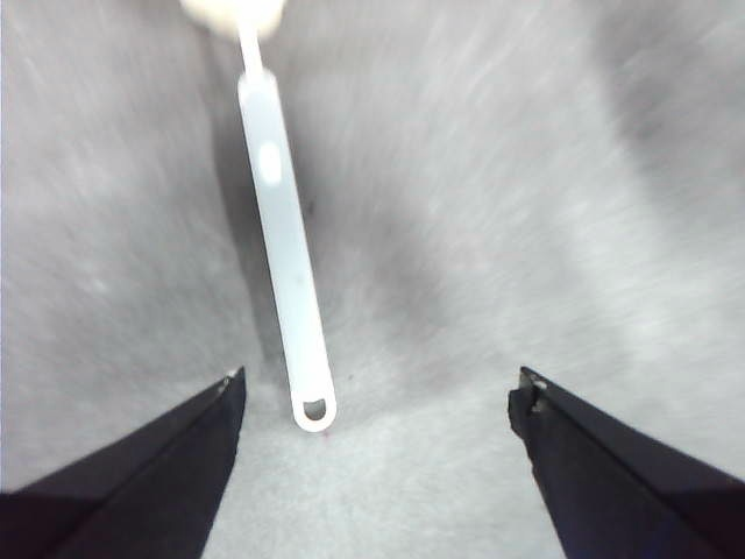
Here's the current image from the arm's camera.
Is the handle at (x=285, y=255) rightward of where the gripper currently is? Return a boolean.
False
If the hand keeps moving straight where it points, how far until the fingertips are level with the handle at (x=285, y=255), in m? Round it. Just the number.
0.12
